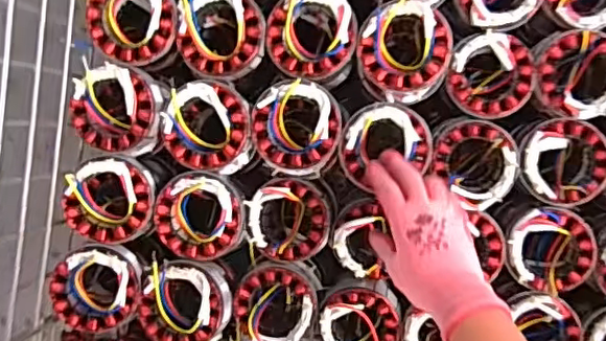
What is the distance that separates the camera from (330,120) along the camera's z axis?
59.4 centimetres

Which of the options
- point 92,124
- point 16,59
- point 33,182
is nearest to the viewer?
point 16,59

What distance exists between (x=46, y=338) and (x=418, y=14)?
0.481 m

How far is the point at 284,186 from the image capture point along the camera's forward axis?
647 mm

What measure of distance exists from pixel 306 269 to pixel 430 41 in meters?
0.271

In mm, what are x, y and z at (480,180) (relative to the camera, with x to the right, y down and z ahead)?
(193, 11, 681)

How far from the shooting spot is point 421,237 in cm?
52.0

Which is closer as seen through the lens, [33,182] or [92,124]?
[33,182]

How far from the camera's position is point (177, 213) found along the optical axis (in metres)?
0.627

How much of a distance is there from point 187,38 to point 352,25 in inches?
6.32

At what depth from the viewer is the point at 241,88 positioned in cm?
66.2

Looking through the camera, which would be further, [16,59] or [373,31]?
[373,31]

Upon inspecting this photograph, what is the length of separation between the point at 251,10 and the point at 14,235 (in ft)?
0.966

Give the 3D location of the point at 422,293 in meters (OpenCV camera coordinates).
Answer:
(0.096, 0.098, 0.500)

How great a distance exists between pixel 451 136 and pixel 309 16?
190 mm

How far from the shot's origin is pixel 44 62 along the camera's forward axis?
55.0 centimetres

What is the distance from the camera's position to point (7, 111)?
501mm

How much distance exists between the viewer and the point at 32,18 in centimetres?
52.0

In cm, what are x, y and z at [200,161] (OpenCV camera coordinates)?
(-10.1, -0.9, 61.4)

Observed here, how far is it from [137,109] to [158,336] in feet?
0.732

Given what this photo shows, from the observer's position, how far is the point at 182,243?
0.623 meters

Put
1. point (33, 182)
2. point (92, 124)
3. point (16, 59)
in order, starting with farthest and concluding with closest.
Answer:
1. point (92, 124)
2. point (33, 182)
3. point (16, 59)
